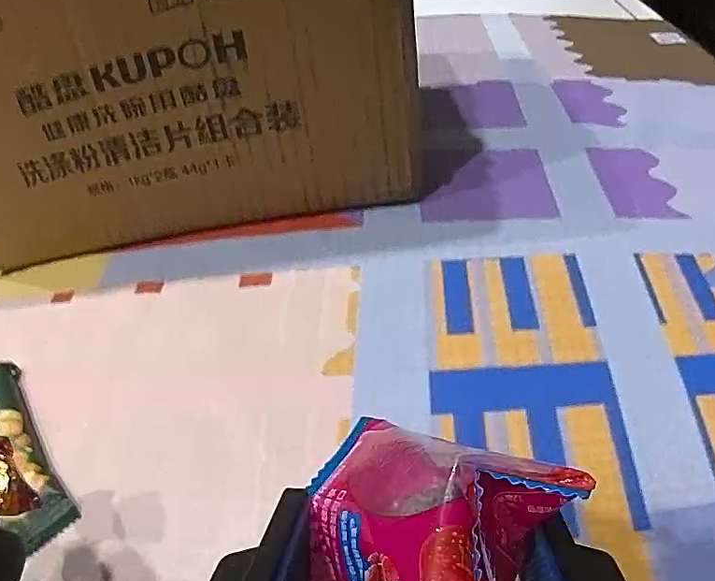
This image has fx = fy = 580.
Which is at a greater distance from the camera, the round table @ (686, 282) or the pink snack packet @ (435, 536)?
the round table
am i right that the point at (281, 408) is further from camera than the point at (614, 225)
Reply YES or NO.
NO
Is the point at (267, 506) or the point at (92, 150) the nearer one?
the point at (267, 506)
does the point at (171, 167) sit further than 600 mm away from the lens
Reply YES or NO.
NO
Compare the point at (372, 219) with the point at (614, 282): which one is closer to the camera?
the point at (614, 282)
